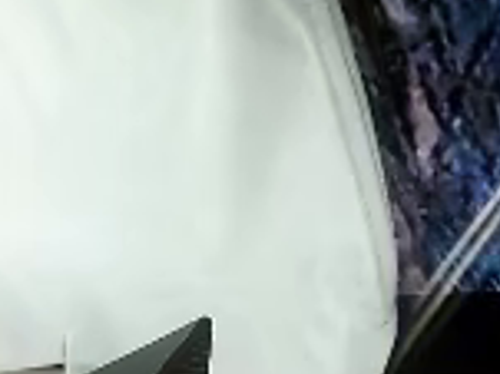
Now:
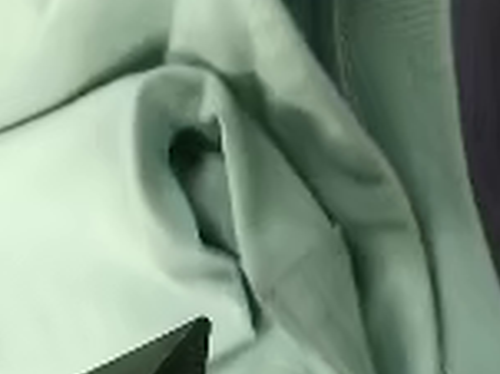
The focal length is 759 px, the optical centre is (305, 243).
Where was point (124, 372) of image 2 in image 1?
on the gripper
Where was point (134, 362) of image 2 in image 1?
on the gripper
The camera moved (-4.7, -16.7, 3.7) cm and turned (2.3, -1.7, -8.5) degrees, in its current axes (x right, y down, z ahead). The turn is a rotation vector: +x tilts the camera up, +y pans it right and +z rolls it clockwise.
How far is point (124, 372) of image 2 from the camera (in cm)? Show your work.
Match in image 1: it moves with the camera, so can't triangulate
Depth by eye ~ 14.0 cm
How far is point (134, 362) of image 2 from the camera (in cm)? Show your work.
Match in image 1: it moves with the camera, so can't triangulate
Depth by eye ~ 14.5 cm
